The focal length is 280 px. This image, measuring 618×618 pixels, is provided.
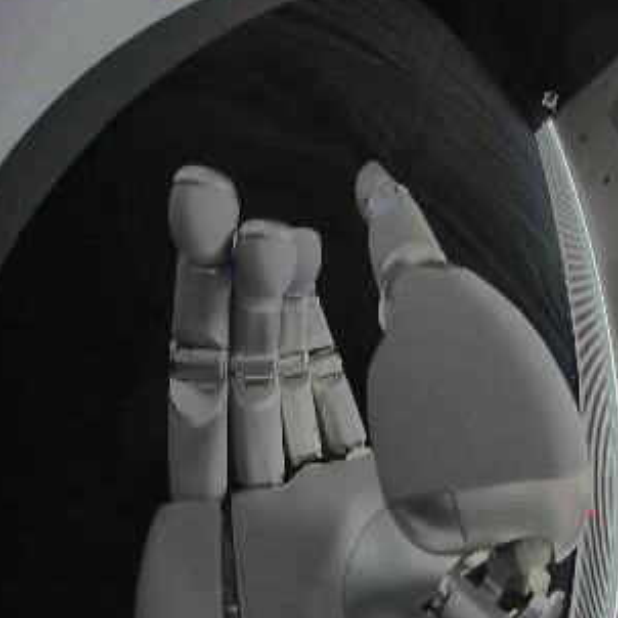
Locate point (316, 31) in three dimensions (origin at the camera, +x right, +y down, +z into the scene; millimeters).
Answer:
(-20, -985, 1001)

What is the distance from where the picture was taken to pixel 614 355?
855 mm

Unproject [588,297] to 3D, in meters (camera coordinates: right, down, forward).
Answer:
(1.681, -0.041, 1.105)

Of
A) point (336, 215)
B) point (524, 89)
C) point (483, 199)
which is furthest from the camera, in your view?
point (524, 89)

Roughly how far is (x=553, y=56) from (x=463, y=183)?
1.829 m

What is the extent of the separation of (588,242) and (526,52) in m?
1.518

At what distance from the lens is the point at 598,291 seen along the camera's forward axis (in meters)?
1.039

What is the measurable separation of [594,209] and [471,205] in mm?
1164

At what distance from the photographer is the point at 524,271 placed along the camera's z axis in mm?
1156

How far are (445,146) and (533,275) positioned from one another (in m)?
0.773

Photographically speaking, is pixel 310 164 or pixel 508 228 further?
pixel 508 228

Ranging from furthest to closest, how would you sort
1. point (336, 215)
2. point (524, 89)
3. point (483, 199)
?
point (524, 89) → point (483, 199) → point (336, 215)

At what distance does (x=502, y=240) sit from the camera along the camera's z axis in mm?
1135

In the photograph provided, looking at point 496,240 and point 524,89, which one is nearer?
point 496,240

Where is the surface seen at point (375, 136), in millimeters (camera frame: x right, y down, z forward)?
(239, -539, 965)

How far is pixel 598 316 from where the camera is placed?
1.010 m

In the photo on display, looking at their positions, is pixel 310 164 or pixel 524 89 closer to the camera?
pixel 310 164

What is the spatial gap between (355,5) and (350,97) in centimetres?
73.2

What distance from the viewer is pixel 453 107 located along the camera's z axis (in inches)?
49.91

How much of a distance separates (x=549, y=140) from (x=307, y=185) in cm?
253.2

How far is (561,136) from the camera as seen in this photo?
1544mm

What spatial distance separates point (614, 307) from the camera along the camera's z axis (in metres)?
0.906

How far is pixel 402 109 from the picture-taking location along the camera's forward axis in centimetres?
107.2
